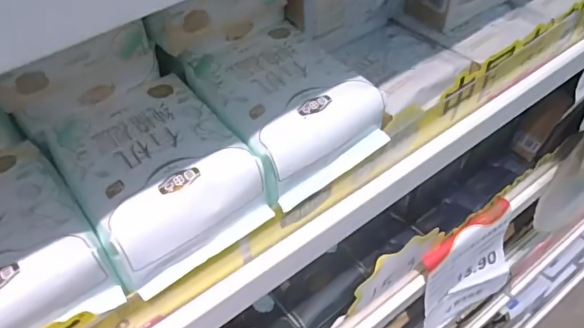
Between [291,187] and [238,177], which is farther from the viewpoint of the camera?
[291,187]

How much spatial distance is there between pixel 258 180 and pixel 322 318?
0.268 meters

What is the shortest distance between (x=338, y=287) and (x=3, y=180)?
0.339 metres

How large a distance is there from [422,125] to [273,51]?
0.125 m

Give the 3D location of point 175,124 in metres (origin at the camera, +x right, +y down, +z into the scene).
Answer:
(-0.070, -0.024, 0.299)

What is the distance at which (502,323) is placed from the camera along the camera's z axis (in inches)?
43.98

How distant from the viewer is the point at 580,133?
629mm

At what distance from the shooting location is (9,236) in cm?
24.8

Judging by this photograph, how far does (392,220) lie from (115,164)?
0.383 meters

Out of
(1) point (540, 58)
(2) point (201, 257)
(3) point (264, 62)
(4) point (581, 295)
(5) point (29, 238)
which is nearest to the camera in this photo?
(5) point (29, 238)

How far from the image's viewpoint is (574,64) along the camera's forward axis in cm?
48.1

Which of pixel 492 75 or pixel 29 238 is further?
pixel 492 75

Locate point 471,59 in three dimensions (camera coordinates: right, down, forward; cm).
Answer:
(14.1, -8.2, 39.2)

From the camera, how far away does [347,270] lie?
525mm

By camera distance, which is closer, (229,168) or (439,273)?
(229,168)

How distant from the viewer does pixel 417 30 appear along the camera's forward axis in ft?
1.382

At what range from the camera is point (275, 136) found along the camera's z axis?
293 millimetres

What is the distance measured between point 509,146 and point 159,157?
0.503 m

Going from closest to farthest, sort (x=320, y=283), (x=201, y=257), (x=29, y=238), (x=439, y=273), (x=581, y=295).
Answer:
(x=29, y=238)
(x=201, y=257)
(x=320, y=283)
(x=439, y=273)
(x=581, y=295)

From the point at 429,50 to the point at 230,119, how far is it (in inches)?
7.24

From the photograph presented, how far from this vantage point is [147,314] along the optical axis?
0.295 metres

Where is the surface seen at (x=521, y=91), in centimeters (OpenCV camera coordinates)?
(20.6, -6.5, 44.6)

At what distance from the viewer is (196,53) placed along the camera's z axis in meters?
0.343
